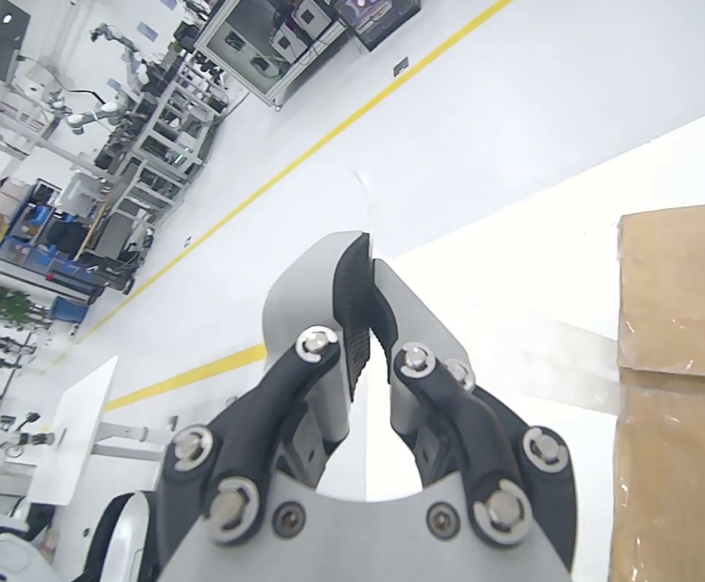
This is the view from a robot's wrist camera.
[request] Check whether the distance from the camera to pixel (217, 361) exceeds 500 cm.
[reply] no
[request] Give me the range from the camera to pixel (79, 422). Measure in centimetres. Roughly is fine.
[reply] 160
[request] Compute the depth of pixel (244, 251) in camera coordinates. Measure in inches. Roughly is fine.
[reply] 103
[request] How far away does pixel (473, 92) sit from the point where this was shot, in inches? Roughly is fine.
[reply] 62
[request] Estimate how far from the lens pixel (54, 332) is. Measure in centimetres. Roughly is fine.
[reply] 558
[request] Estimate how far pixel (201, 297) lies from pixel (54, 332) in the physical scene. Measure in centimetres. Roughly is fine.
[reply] 440
